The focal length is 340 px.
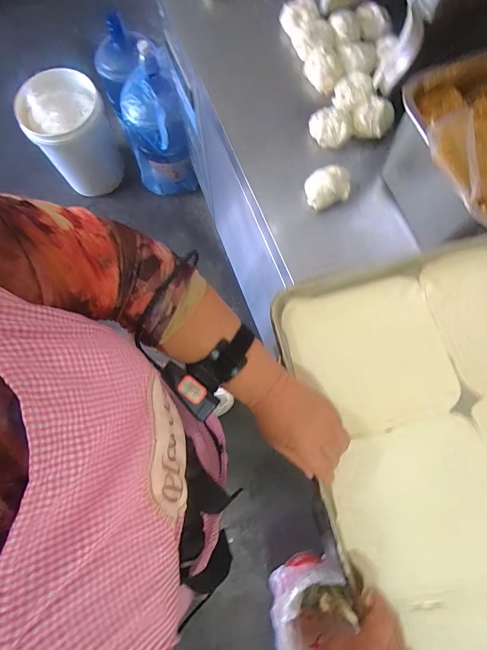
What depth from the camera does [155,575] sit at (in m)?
0.219

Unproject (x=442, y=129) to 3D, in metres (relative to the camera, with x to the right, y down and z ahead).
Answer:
(0.243, -0.238, 0.441)

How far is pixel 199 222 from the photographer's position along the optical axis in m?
1.678

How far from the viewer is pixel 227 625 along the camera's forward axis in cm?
110.4

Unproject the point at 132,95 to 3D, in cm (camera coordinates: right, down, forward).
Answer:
(-38.7, -78.9, 120.8)

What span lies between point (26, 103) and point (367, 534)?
1601 millimetres

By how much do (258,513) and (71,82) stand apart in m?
1.700

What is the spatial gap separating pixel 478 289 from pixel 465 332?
0.059 m

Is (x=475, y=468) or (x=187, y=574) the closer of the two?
(x=187, y=574)

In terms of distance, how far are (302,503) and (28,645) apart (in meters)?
1.174

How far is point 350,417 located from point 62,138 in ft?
4.359

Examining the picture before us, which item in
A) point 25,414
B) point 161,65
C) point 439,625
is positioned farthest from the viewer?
point 161,65

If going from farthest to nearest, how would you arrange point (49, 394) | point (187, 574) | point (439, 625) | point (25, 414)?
point (439, 625)
point (187, 574)
point (49, 394)
point (25, 414)

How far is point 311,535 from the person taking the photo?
1148 mm

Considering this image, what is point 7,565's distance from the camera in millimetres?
155

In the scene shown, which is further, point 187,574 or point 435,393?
point 435,393

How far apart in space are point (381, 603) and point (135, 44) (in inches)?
57.89

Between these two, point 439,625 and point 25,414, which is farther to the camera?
point 439,625

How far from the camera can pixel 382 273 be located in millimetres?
459

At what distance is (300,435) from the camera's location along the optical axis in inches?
13.01

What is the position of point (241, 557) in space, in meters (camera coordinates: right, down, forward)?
(-0.010, 0.836, 1.169)

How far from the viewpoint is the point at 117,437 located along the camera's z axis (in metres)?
0.216

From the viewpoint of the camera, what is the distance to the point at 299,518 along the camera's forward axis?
3.845ft
